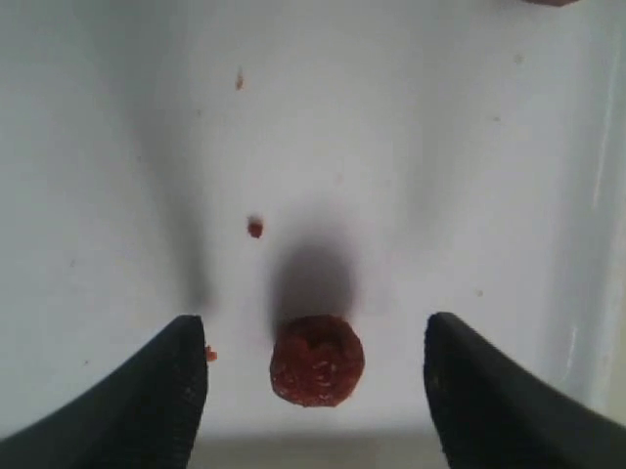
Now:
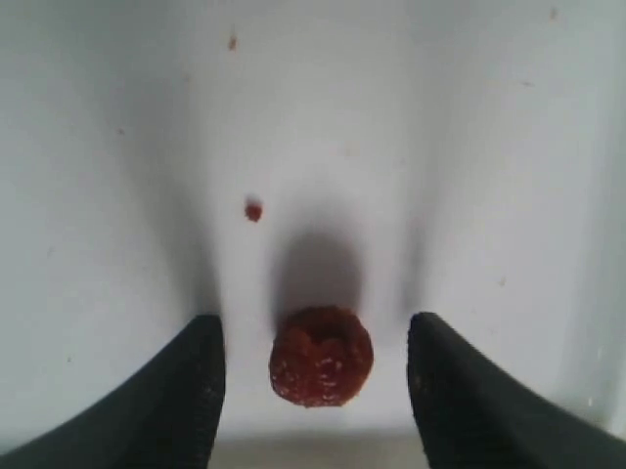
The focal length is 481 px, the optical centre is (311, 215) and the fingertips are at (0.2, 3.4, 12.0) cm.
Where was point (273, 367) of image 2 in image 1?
[273, 370]
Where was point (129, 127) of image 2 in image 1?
[145, 154]
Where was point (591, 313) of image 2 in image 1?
[559, 317]
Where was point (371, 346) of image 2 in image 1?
[362, 350]
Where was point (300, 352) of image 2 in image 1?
[298, 356]
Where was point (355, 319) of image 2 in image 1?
[347, 325]
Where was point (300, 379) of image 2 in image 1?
[299, 380]
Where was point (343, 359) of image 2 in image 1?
[337, 361]
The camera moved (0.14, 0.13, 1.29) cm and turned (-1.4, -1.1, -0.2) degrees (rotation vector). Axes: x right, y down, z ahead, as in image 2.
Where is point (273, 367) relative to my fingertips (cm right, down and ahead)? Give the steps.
Match in image 1: (273, 370)
Lens distortion: small, but there's too little parallax to triangulate reliably
Depth ≈ 11.3 cm
Right of the camera = (x − centre x) × depth / focal length = (273 − 311) × 11.3 / 481 = -0.9 cm
Down from the camera = (y − centre y) × depth / focal length = (367 − 215) × 11.3 / 481 = 3.6 cm
From the fingertips = (right, down, depth) − fingertips = (-0.9, 3.6, 11.3) − (0.2, 3.4, 12.0) = (-1.1, 0.2, -0.7) cm
Between the fingers? yes
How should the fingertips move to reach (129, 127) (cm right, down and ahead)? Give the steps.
Match in image 1: (145, 154)
Lens distortion: small
Corrected for the turn = (145, 154) rotated by (1.4, 1.1, 0.2) degrees = (155, 142)
Disparity in x = 155 − 129 = 26 px
Pixels from centre = 155 − 311 = -156 px
Depth = (focal length × move right − pixels from centre × move ahead) / disparity = (481 × 0.14 − (-156) × 1.29) / 26 = (67.34 − (-201.24)) / 26 = 268.58 / 26 = 10.3 cm
Right of the camera = (x − centre x) × depth / focal length = (129 − 311) × 10.3 / 481 = -3.9 cm
Down from the camera = (y − centre y) × depth / focal length = (127 − 215) × 10.3 / 481 = -1.9 cm
From the fingertips = (right, down, depth) − fingertips = (-3.9, -1.9, 10.3) − (0.2, 3.4, 12.0) = (-4.1, -5.3, -1.7) cm
Between the fingers? no
